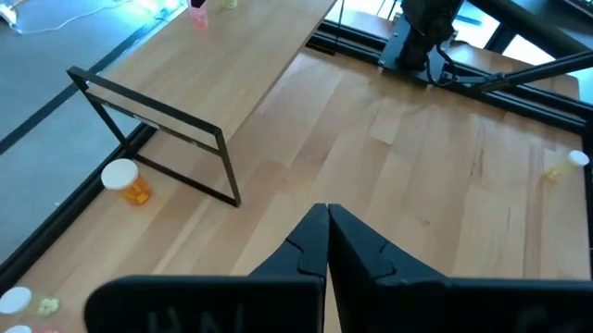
**Question:** What distance along the pointing axis separates the jaws from the orange bottle @ (x=131, y=181)? No need to be exact.
**Answer:** 275 millimetres.

**Question:** I need to center on the orange bottle @ (x=131, y=181). Shift left or right?
**Answer:** Left.

